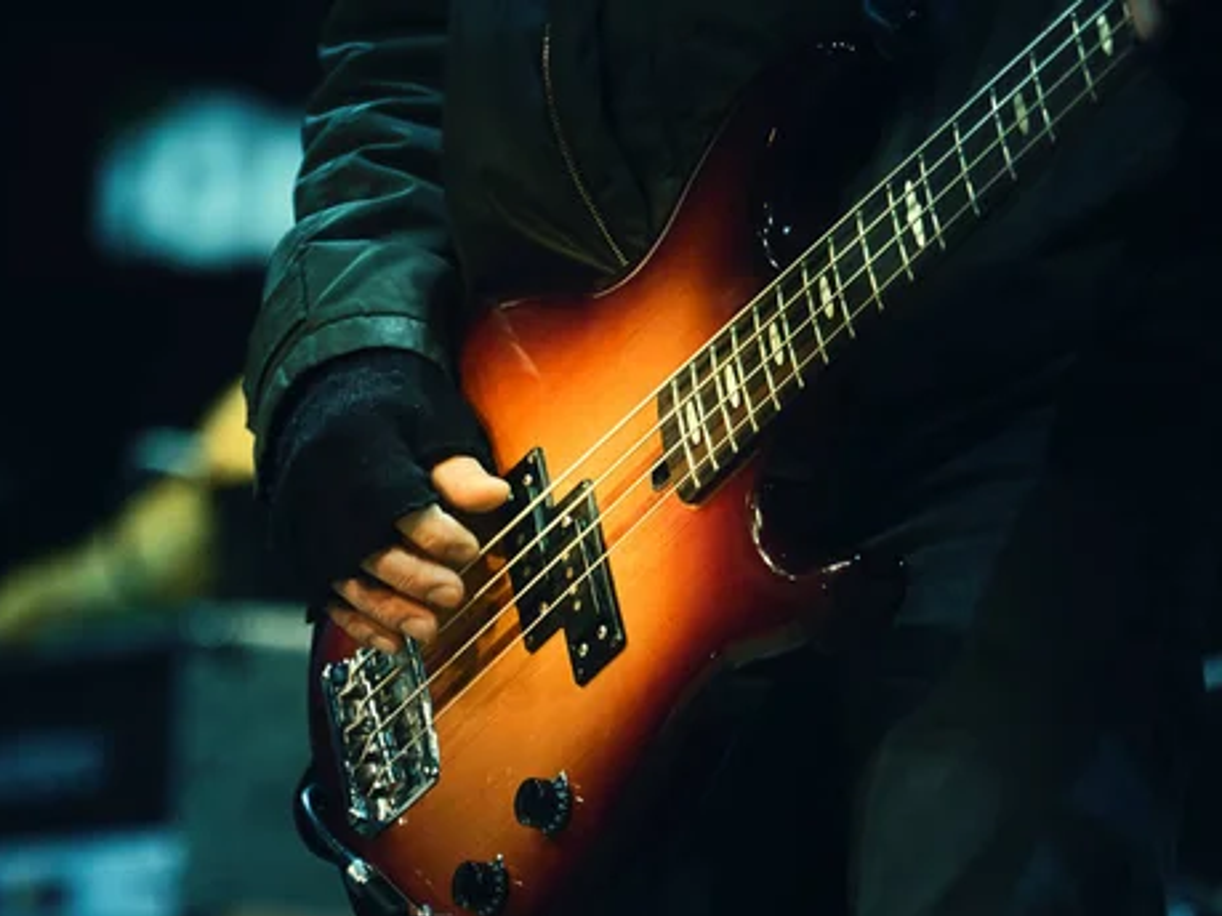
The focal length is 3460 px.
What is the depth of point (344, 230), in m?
1.99
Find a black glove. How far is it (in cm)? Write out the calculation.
Position in the image: (360, 459)
Opposite edges: (283, 565), (429, 360)
Apparent span = √((429 - 283)² + (565 - 360)²) = 252 px
True span ≈ 13.6 cm
Depth = focal length · true span / apparent span = 3460 · 13.6 / 252 = 186.7 cm
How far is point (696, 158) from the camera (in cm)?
176.5
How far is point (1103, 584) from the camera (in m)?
1.59
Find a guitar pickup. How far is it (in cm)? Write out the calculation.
Position in the image: (563, 568)
Opposite edges: (531, 454), (592, 677)
Apparent span = √((592 - 531)² + (677 - 454)²) = 231 px
True span ≈ 12.1 cm
Depth = focal length · true span / apparent span = 3460 · 12.1 / 231 = 181.2 cm
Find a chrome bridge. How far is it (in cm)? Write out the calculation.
Position in the image: (382, 733)
Opposite edges: (379, 651), (384, 826)
Apparent span = √((384 - 379)² + (826 - 651)²) = 175 px
True span ≈ 9.7 cm
Depth = focal length · true span / apparent span = 3460 · 9.7 / 175 = 191.8 cm
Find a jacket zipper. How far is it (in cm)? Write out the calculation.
Position in the image: (568, 153)
Opposite edges: (547, 25), (624, 267)
Apparent span = √((624 - 547)² + (267 - 25)²) = 254 px
True span ≈ 13.4 cm
Depth = focal length · true span / apparent span = 3460 · 13.4 / 254 = 182.5 cm
